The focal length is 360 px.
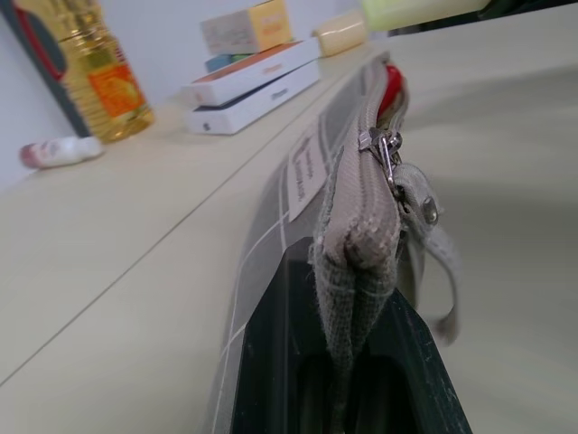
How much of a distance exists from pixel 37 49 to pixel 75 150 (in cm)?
15.1

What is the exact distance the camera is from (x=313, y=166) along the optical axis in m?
0.151

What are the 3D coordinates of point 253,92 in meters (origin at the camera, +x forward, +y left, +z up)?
(0.437, 0.041, 0.154)

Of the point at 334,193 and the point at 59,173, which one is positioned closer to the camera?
the point at 334,193

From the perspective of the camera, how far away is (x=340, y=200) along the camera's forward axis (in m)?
0.068

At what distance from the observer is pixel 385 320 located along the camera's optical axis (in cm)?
6.3

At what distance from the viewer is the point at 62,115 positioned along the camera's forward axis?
596 mm

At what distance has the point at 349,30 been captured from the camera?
0.630 metres

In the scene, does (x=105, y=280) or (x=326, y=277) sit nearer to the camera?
(x=326, y=277)

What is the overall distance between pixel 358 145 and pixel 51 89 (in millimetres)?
657

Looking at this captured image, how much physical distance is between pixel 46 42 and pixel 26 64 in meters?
0.100

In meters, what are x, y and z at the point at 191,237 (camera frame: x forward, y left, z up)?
(0.252, 0.068, -0.013)

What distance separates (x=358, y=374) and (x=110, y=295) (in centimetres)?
20.2

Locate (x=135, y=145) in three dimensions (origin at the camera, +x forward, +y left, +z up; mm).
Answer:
(494, 210, 102)

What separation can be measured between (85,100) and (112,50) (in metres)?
0.081

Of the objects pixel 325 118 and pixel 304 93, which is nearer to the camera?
pixel 325 118

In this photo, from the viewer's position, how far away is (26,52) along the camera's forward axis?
547 millimetres

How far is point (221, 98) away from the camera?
421 millimetres

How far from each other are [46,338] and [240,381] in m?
0.202

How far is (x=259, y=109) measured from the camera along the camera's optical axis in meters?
0.432

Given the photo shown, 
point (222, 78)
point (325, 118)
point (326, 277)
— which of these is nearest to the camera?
point (326, 277)

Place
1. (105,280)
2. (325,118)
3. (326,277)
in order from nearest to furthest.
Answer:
1. (326,277)
2. (325,118)
3. (105,280)

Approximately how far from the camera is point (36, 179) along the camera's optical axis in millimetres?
488
